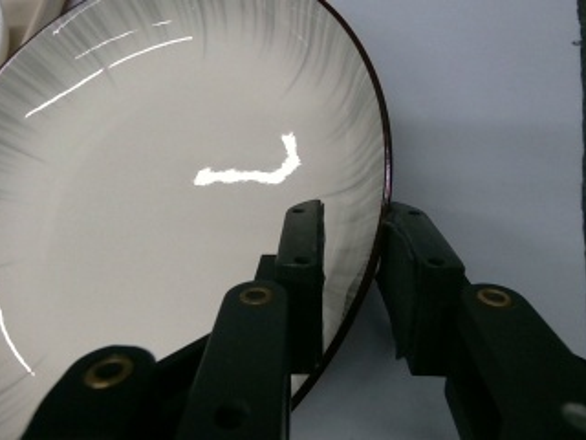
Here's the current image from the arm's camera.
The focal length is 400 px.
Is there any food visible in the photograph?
No, there is no food visible in the photograph.
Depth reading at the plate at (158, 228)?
15.3 centimetres
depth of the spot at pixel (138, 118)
16.9 centimetres
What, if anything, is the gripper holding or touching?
The rim of a plate.
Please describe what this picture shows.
The picture shows a black two-fingered gripper positioned around the dark rim of a glossy, pale plate with grey streaks near its edge, resting on a light surface.
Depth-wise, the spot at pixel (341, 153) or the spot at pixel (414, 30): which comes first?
the spot at pixel (341, 153)
